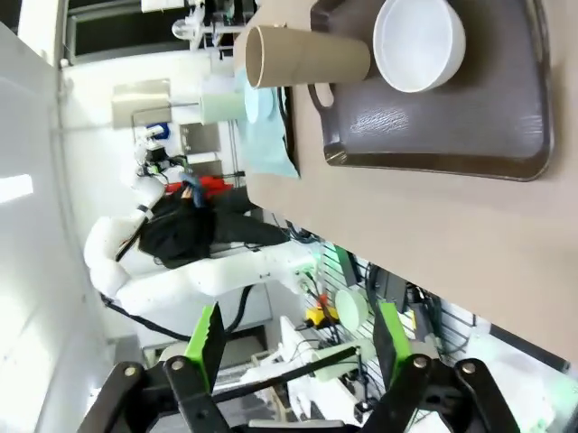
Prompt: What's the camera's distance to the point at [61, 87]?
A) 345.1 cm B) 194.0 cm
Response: A) 345.1 cm

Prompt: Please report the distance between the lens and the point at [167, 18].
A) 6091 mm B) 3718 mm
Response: B) 3718 mm

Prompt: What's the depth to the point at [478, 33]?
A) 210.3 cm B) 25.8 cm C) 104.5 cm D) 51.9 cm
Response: B) 25.8 cm

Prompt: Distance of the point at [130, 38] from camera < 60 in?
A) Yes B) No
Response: B) No

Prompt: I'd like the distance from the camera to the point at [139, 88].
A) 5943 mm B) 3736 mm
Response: B) 3736 mm

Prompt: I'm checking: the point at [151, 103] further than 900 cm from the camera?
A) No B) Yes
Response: A) No

